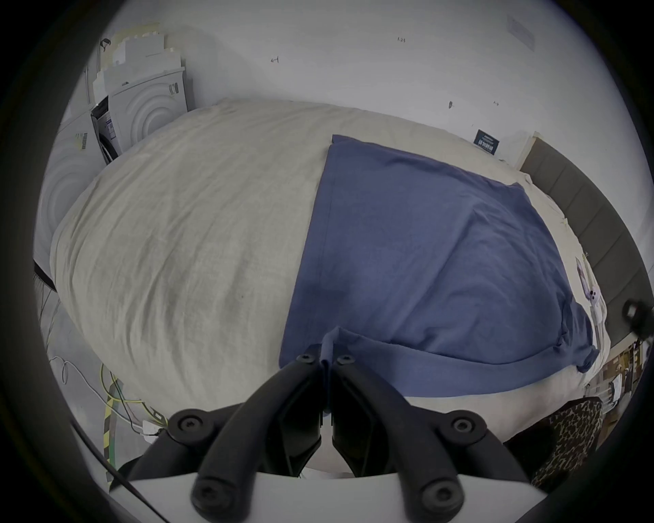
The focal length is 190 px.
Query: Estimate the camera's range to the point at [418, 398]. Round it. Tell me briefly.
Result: About 5 inches from the camera.
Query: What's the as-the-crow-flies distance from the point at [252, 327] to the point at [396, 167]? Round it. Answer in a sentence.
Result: I get 14 inches.
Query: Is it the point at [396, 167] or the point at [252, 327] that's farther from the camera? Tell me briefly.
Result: The point at [396, 167], by depth.
